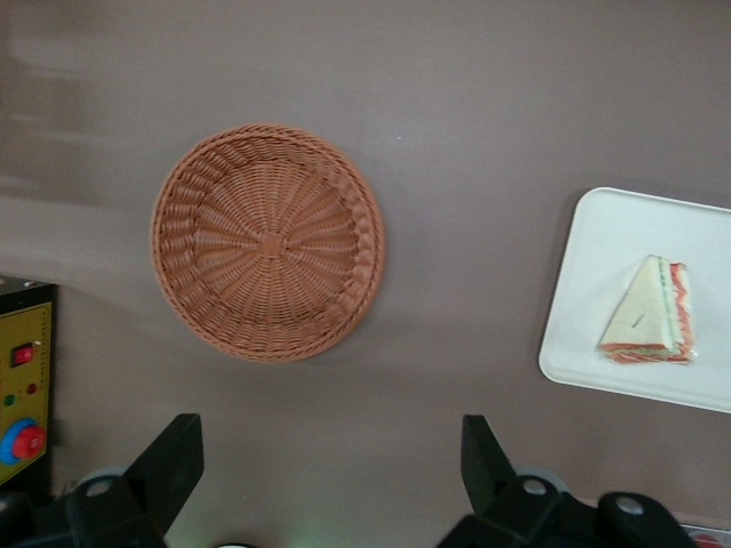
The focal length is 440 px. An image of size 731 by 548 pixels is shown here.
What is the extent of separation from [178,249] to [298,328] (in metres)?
0.185

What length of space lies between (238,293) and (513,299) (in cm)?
37.0

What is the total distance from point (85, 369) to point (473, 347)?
555 mm

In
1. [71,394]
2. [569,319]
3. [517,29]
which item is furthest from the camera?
[71,394]

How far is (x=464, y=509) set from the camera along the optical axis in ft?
2.107

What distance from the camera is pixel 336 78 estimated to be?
22.05 inches

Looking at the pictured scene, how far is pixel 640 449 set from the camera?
2.025 feet

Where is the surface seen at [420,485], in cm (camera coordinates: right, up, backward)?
(7.6, -29.8, -64.0)

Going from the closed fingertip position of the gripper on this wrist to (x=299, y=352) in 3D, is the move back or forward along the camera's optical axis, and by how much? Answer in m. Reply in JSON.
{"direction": "forward", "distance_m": 0.398}

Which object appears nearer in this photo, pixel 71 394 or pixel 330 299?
pixel 330 299

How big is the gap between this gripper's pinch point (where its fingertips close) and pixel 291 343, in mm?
423

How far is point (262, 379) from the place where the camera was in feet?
2.053

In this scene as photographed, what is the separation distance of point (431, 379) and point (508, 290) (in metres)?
0.162

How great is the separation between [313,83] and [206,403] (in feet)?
1.521

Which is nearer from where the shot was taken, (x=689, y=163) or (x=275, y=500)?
(x=689, y=163)

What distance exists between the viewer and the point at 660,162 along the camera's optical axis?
55.8 centimetres

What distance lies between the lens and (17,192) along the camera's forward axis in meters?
0.600

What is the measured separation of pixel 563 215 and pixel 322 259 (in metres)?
0.319

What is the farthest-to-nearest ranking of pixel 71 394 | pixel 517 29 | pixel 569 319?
pixel 71 394
pixel 569 319
pixel 517 29

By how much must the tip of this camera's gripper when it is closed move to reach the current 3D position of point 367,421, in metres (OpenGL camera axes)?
(0.010, -0.149, -0.465)

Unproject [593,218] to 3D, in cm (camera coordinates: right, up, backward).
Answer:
(29.1, 7.9, -57.1)

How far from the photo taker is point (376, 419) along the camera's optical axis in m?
0.627

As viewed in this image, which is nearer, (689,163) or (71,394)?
(689,163)

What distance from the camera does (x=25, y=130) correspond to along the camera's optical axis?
0.587 metres

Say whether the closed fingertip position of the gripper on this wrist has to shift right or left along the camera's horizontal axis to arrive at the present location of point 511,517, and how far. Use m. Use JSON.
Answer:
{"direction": "right", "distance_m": 0.042}

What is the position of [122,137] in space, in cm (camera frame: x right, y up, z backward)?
(-32.6, 18.9, -58.3)

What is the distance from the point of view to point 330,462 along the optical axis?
0.641 m
